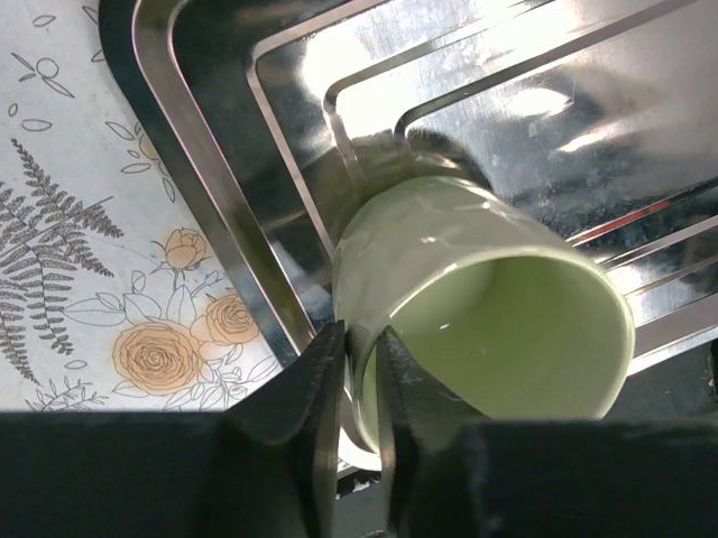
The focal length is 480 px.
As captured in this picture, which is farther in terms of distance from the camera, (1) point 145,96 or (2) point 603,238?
(2) point 603,238

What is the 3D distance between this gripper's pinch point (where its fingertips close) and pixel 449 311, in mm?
81

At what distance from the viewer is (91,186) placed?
0.19m

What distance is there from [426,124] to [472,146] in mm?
22

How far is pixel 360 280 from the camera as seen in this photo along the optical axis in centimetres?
15.4

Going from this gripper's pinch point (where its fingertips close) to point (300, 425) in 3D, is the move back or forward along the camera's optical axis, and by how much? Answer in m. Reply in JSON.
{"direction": "back", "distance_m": 0.077}

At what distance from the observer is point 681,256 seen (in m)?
0.24

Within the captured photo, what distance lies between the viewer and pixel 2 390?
219 millimetres

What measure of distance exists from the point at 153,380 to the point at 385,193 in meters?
0.14

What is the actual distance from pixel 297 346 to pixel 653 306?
0.19 m

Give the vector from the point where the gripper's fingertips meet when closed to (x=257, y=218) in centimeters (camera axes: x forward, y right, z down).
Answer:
(5.2, -4.2, -4.1)

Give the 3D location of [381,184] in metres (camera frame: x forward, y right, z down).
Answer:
(0.204, 0.010, -0.036)

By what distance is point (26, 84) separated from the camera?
6.70 inches

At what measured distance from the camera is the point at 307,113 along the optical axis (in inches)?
7.36

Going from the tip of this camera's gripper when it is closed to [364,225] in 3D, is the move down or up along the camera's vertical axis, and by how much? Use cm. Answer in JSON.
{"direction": "up", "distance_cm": 3.7}

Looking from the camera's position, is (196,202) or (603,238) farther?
(603,238)

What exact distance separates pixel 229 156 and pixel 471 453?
17.4cm

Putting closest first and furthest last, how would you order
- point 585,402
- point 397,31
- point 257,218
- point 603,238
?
point 585,402 → point 397,31 → point 257,218 → point 603,238

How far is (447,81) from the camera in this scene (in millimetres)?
190

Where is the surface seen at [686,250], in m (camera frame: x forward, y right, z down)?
(0.242, 0.167, -0.010)

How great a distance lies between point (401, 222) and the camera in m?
0.16

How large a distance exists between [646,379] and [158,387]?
26.8 centimetres

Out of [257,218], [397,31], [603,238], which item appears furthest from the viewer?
[603,238]

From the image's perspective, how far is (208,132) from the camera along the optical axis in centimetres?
18.3

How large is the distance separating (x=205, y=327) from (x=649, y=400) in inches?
10.15

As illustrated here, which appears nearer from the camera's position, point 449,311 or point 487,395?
point 487,395

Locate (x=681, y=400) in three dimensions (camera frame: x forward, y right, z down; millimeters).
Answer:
(288, 197, 81)
